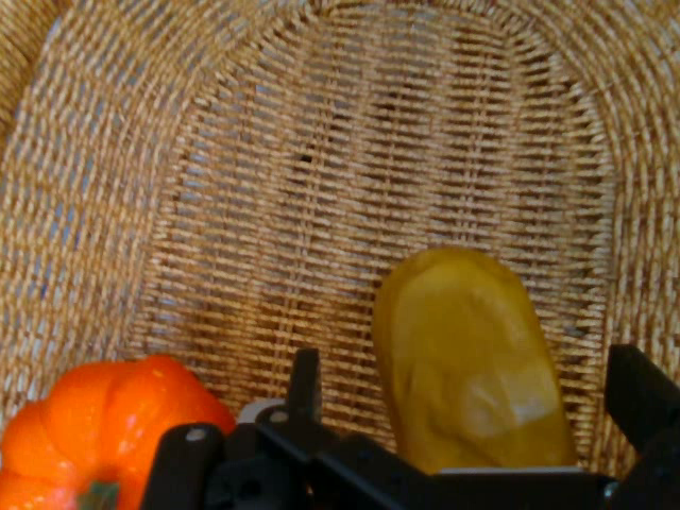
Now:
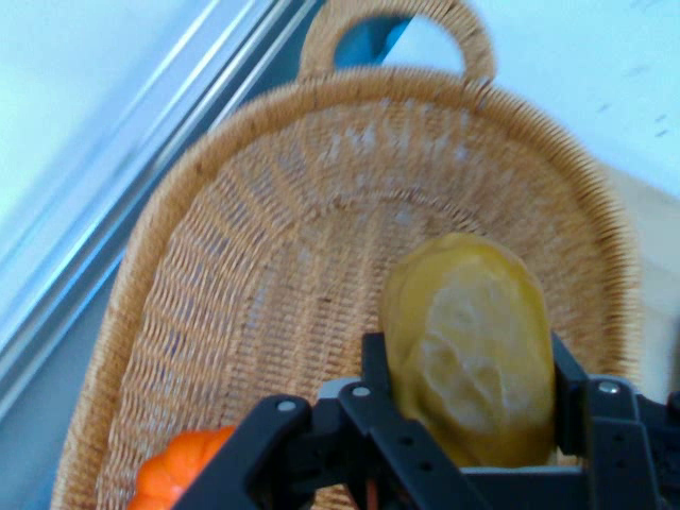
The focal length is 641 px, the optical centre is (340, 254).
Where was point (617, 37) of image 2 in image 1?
out of view
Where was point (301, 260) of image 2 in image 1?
[263, 97]
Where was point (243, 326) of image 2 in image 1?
[176, 199]
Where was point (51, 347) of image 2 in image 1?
out of view
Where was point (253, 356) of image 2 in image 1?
[193, 244]
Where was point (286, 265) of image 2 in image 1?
[239, 104]
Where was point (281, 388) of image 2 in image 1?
[238, 292]
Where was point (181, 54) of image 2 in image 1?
out of view
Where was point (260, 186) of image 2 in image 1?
out of view
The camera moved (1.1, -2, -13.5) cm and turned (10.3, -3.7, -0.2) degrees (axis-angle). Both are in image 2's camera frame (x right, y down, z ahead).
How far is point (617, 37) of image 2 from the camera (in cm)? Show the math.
In image 1: out of view, so can't triangulate
Depth ~ 44.8 cm
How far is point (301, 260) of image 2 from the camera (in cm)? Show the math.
In image 1: (263, 97)
Lens distortion: small
Without the rotation = (263, 97) rotated by (-10.3, 3.7, 0.2) degrees = (307, 216)
Disparity in y = 216 - 260 = -44 px
Pixels from centre = 216 - 254 = -38 px
Depth = (focal length * move down - pixels from centre * move ahead) / disparity = (641 * (-2) - (-38) * (-13.5)) / (-44) = (-1282 - 513) / (-44) = -1795 / (-44) = 40.8 cm
